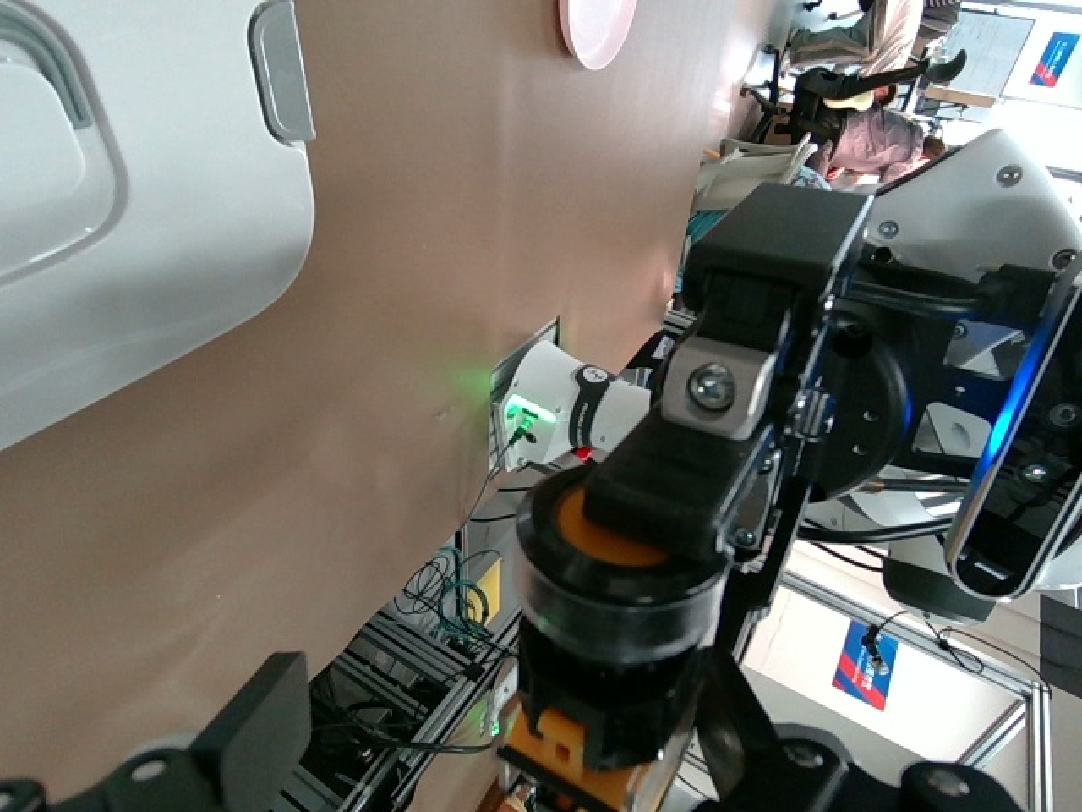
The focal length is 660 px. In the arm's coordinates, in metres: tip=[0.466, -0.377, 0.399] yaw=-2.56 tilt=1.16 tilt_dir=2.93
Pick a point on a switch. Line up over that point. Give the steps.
Switch: pixel (617, 635)
Spot straight below the gripper: (505, 661)
Error right in the image ≈ -0.001 m
Error up in the image ≈ 0.049 m
Image right, in the arm's axes = (cos(yaw), sin(yaw)) = (cos(-2.56), sin(-2.56)) = (-0.836, -0.549)
Image up, in the arm's axes = (-sin(yaw), cos(yaw)) = (0.549, -0.836)
Move = error right × image right + error up × image up = -0.001 × (-0.836, -0.549) + 0.049 × (0.549, -0.836) = (0.028, -0.040) m
Goal = tip + move = (0.466, -0.377) + (0.028, -0.040) = (0.494, -0.417) m
Distance to move = √(0.028² + (-0.040)²) = 0.049 m
Lined up before moving (within 0.02 m)? 0.049 ≥ 0.02, so no
